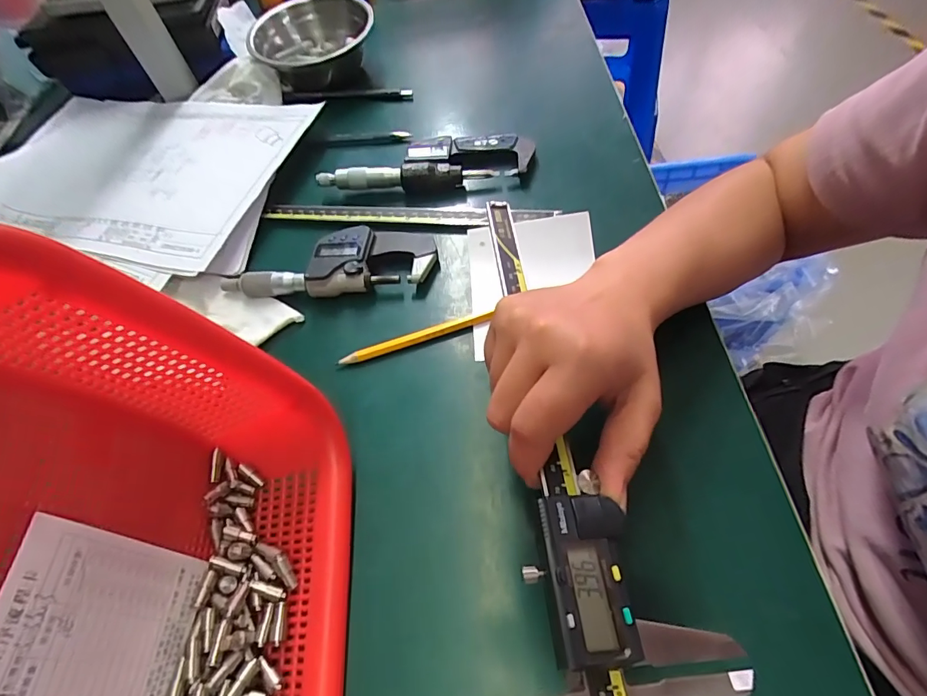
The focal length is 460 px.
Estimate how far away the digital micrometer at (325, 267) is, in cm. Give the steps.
Edge pixels: (221, 284), (437, 250)
Actual span ≈ 16.4 cm
Span in the image = √((437 - 221)² + (284 - 250)²) = 219 px
Depth = focal length × actual span / span in the image = 460 × 16.4 / 219 = 34.4 cm
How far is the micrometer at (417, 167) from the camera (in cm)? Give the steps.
Edge pixels: (322, 186), (535, 143)
Actual span ≈ 19.0 cm
Span in the image = √((535 - 322)² + (186 - 143)²) = 217 px
Depth = focal length × actual span / span in the image = 460 × 19.0 / 217 = 40.3 cm
